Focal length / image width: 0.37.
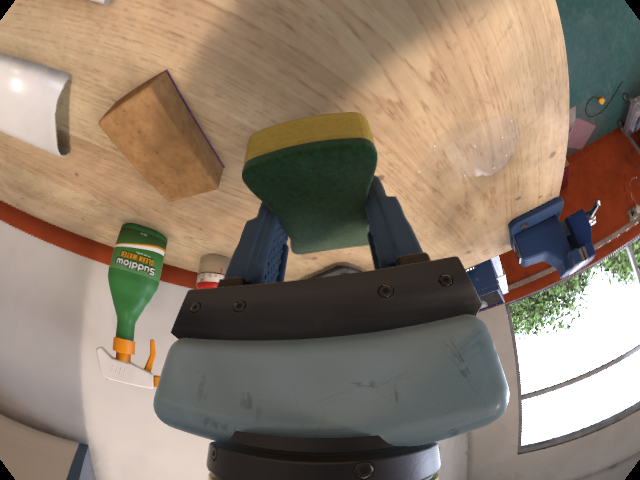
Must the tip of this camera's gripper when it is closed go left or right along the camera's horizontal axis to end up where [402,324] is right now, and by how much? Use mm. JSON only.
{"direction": "right", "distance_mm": 18}

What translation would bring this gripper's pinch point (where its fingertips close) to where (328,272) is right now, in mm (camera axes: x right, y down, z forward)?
(13, 85, 276)

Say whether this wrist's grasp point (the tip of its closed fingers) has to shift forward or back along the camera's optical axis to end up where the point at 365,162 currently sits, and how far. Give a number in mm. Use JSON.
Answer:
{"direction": "back", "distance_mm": 53}

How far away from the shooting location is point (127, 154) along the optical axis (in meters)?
0.13

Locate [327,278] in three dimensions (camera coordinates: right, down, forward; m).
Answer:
(0.002, 0.011, 0.069)

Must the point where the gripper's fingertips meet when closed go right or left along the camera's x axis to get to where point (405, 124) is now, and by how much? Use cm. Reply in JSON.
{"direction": "right", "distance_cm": 7.0}

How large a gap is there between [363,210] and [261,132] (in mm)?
70

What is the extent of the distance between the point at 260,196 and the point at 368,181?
0.177ft

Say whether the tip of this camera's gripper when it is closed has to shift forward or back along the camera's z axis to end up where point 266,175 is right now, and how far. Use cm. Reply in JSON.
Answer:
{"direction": "back", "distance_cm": 4.9}

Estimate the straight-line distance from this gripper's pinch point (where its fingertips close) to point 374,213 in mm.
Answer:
52

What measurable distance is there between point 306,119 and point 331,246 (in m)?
0.09

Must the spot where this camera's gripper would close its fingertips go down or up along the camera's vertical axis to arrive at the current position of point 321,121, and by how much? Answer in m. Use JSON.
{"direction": "up", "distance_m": 0.032}

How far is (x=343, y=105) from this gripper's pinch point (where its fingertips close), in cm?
8.0

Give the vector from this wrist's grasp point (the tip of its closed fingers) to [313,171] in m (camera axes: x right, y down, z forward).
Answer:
(-0.005, -0.006, -0.048)

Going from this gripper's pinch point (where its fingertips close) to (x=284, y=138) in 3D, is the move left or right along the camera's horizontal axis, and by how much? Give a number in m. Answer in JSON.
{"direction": "left", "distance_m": 0.019}

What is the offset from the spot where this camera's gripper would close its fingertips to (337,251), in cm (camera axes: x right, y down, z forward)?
(2.7, 4.4, 23.5)

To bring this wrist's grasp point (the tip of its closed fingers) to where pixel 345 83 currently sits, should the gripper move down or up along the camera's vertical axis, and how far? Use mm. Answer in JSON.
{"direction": "up", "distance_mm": 87}

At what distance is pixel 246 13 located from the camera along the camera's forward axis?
0.289ft

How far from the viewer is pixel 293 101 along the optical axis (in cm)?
15.2

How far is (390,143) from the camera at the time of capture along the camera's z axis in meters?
0.19
